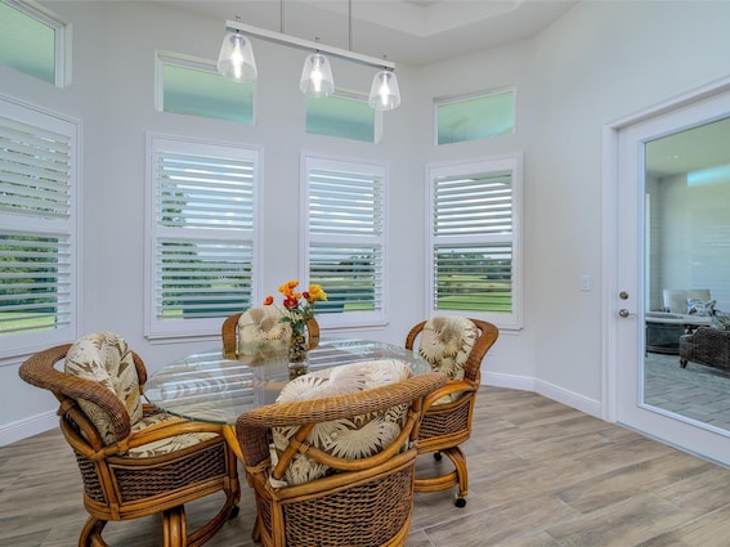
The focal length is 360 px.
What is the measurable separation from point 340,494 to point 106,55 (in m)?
3.86

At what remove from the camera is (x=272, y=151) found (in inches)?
142

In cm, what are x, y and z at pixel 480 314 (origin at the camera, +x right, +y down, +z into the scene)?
(126, 45, 390)

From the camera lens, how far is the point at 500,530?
5.69 feet

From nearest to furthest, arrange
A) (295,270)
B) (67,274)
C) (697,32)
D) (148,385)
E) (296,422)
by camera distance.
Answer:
(296,422) < (148,385) < (697,32) < (67,274) < (295,270)

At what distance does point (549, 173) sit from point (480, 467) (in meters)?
2.78

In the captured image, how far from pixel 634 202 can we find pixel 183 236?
12.6 ft

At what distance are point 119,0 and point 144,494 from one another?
385 cm

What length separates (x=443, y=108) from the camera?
4.18 meters

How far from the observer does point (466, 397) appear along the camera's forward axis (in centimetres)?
194

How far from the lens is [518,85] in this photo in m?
3.75

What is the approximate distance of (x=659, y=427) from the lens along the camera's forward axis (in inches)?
104

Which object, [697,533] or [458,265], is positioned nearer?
[697,533]

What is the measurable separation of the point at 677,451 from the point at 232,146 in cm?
435

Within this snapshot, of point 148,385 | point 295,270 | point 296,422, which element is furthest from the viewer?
point 295,270

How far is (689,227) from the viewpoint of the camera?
2528 mm

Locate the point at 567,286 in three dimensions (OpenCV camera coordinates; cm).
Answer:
(190, 12, 336)

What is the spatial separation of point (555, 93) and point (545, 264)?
1668mm

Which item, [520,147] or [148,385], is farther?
[520,147]

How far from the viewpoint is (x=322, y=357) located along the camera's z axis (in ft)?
7.31

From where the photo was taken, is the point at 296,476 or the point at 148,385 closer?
the point at 296,476

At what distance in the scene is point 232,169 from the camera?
3468mm

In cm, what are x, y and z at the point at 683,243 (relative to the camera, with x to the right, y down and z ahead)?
(228, -21, 256)
